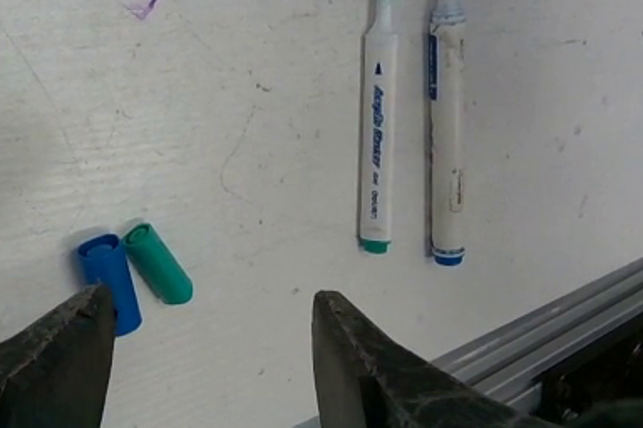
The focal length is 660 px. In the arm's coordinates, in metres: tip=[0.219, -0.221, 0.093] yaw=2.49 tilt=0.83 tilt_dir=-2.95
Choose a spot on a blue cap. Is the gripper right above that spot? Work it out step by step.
Blue cap: pixel (102, 256)
Spot straight below the gripper: (71, 221)
Error right in the image ~ 0.005 m
Error up in the image ~ -0.010 m
Image right, in the arm's axes = (cos(yaw), sin(yaw)) = (cos(2.49), sin(2.49)) = (-0.795, 0.606)
Image up, in the arm's axes = (-sin(yaw), cos(yaw)) = (-0.606, -0.795)
Move = error right * image right + error up * image up = 0.005 * (-0.795, 0.606) + (-0.010) * (-0.606, -0.795) = (0.002, 0.011) m
New position = tip + move = (0.219, -0.221) + (0.002, 0.011) = (0.221, -0.210) m
Distance to move = sqrt(0.002**2 + 0.011**2) = 0.011 m
Lined up (within 0.02 m)? 0.011 < 0.02, so yes
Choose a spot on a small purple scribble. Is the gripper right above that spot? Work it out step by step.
Small purple scribble: pixel (139, 14)
Spot straight below the gripper: (71, 221)
Error right in the image ~ 0.026 m
Error up in the image ~ 0.064 m
Image right, in the arm's axes = (cos(yaw), sin(yaw)) = (cos(2.49), sin(2.49)) = (-0.795, 0.606)
Image up, in the arm's axes = (-sin(yaw), cos(yaw)) = (-0.606, -0.795)
Move = error right * image right + error up * image up = 0.026 * (-0.795, 0.606) + 0.064 * (-0.606, -0.795) = (-0.059, -0.035) m
New position = tip + move = (0.219, -0.221) + (-0.059, -0.035) = (0.160, -0.256) m
Distance to move = sqrt((-0.059)**2 + (-0.035)**2) = 0.069 m
Lined up (within 0.02 m)? 0.069 >= 0.02, so no
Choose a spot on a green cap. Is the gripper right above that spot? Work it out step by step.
Green cap: pixel (158, 266)
Spot straight below the gripper: (71, 221)
Error right in the image ~ 0.026 m
Error up in the image ~ -0.018 m
Image right, in the arm's axes = (cos(yaw), sin(yaw)) = (cos(2.49), sin(2.49)) = (-0.795, 0.606)
Image up, in the arm's axes = (-sin(yaw), cos(yaw)) = (-0.606, -0.795)
Move = error right * image right + error up * image up = 0.026 * (-0.795, 0.606) + (-0.018) * (-0.606, -0.795) = (-0.010, 0.030) m
New position = tip + move = (0.219, -0.221) + (-0.010, 0.030) = (0.209, -0.191) m
Distance to move = sqrt((-0.010)**2 + 0.030**2) = 0.032 m
Lined up (within 0.02 m)? 0.032 >= 0.02, so no
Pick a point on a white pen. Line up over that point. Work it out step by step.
White pen: pixel (449, 19)
Spot straight below the gripper: (71, 221)
Error right in the image ~ 0.159 m
Error up in the image ~ 0.063 m
Image right, in the arm's axes = (cos(yaw), sin(yaw)) = (cos(2.49), sin(2.49)) = (-0.795, 0.606)
Image up, in the arm's axes = (-sin(yaw), cos(yaw)) = (-0.606, -0.795)
Move = error right * image right + error up * image up = 0.159 * (-0.795, 0.606) + 0.063 * (-0.606, -0.795) = (-0.165, 0.046) m
New position = tip + move = (0.219, -0.221) + (-0.165, 0.046) = (0.054, -0.175) m
Distance to move = sqrt((-0.165)**2 + 0.046**2) = 0.171 m
Lined up to begin with (within 0.02 m)? 0.171 >= 0.02, so no
